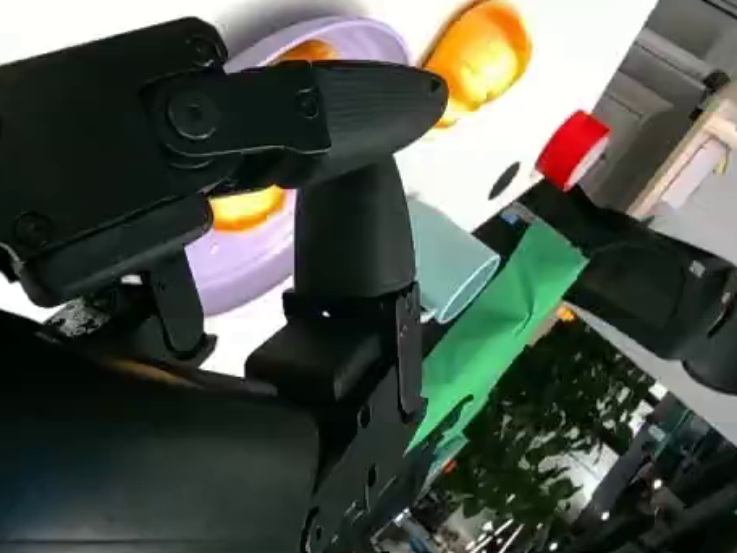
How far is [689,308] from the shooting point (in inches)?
57.12

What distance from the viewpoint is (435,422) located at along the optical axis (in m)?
1.075

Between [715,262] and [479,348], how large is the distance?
73.9cm

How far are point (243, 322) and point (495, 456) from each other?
419.9cm

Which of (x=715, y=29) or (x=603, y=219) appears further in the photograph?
(x=715, y=29)

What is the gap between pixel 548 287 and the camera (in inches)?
47.46

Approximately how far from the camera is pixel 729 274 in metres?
1.491

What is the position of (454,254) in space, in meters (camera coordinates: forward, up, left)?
(0.537, 0.018, -0.072)

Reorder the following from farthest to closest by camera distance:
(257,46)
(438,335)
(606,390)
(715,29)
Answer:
(606,390)
(715,29)
(438,335)
(257,46)

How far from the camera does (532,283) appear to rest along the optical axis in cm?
118.0

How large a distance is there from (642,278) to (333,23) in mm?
1396

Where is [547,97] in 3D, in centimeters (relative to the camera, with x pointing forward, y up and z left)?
(67.3, 18.8, -18.6)

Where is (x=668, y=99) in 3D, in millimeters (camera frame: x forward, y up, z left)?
(2240, 615, -1036)

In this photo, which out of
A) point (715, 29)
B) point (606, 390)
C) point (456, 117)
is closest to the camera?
point (456, 117)

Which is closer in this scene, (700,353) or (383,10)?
(383,10)

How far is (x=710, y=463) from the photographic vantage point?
4.667 m

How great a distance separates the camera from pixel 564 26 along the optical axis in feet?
1.876

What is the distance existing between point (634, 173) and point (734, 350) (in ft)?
3.212

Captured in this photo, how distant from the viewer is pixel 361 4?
0.322m

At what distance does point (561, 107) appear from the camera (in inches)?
29.31

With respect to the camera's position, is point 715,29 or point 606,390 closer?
point 715,29

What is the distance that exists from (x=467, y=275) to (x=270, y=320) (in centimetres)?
16.6

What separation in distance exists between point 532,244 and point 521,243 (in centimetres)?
2.4
